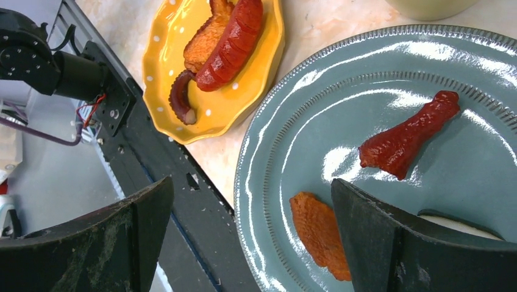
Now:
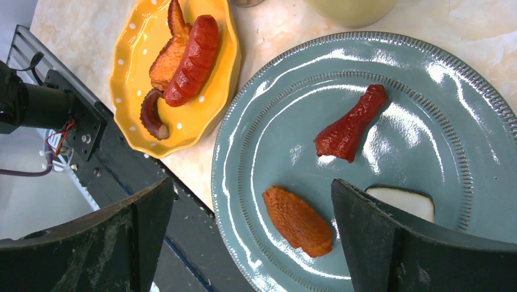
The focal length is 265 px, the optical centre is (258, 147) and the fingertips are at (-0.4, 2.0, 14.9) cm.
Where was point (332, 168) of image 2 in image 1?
[376, 182]
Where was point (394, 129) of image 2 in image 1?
[463, 147]
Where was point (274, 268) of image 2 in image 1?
[293, 283]
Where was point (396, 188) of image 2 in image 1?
[458, 221]
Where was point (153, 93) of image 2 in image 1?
[185, 74]
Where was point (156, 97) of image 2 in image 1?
[188, 78]
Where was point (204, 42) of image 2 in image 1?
[246, 24]
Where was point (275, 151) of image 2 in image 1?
[311, 153]
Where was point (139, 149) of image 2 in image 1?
[164, 131]
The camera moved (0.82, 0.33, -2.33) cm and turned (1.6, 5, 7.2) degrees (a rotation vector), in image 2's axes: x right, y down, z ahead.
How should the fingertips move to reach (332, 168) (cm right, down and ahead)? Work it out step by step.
Same point in image 1: (376, 182)
Lens distortion: small
Corrected for the turn = (376, 182) rotated by (-1.6, -5, -7.2) degrees = (353, 175)
Parallax in x = 353 - 332 = 21 px
Pixels from centre = 353 - 258 = 95 px
Depth = (focal length · move right - pixels from centre · move ahead) / parallax = (265 · 0.82 - 95 · (-2.33)) / 21 = (217.3 - (-221.35)) / 21 = 438.65 / 21 = 20.9 cm
Right of the camera = (x - centre x) · depth / focal length = (332 - 258) · 20.9 / 265 = 5.8 cm
Down from the camera = (y - centre y) · depth / focal length = (168 - 147) · 20.9 / 265 = 1.7 cm
Offset = (right, down, depth) - fingertips = (5.8, 1.7, 20.9) - (-0.4, 2.0, 14.9) = (6.2, -0.3, 6.0) cm
Between the fingers? no
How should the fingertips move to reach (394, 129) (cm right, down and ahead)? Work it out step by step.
Same point in image 1: (463, 147)
Lens distortion: small
Corrected for the turn = (463, 147) rotated by (-1.6, -5, -7.2) degrees = (427, 131)
Parallax in x = 427 - 394 = 33 px
Pixels from centre = 427 - 258 = 169 px
Depth = (focal length · move right - pixels from centre · move ahead) / parallax = (265 · 0.82 - 169 · (-2.33)) / 33 = (217.3 - (-393.77)) / 33 = 611.07 / 33 = 18.5 cm
Right of the camera = (x - centre x) · depth / focal length = (394 - 258) · 18.5 / 265 = 9.5 cm
Down from the camera = (y - centre y) · depth / focal length = (129 - 147) · 18.5 / 265 = -1.3 cm
Offset = (right, down, depth) - fingertips = (9.5, -1.3, 18.5) - (-0.4, 2.0, 14.9) = (9.9, -3.3, 3.6) cm
Between the fingers? no
